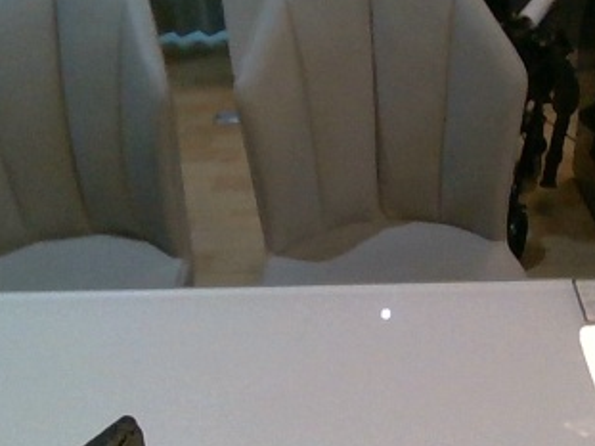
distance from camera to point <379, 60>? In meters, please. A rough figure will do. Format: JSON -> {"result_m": 1.20}
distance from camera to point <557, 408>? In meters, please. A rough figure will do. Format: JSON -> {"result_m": 0.61}
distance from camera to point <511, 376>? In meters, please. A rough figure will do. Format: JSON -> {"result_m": 0.66}
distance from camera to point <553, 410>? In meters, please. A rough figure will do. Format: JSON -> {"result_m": 0.61}
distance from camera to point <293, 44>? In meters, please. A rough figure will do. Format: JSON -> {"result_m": 1.16}
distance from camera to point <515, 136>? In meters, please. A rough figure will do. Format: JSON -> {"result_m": 1.16}
